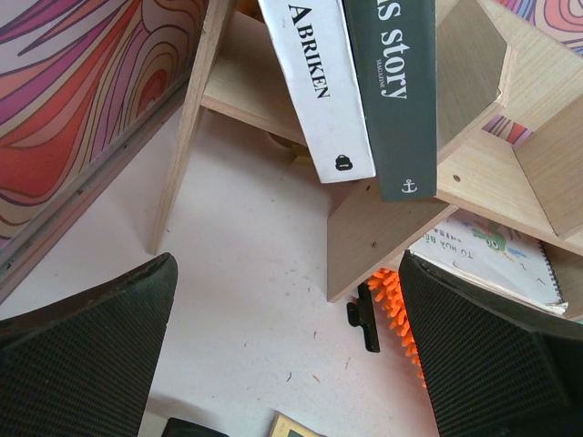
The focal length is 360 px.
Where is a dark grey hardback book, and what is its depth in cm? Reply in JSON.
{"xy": [392, 32], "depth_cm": 16.8}
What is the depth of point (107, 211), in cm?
44.4
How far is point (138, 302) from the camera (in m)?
0.11
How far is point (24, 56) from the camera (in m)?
0.31
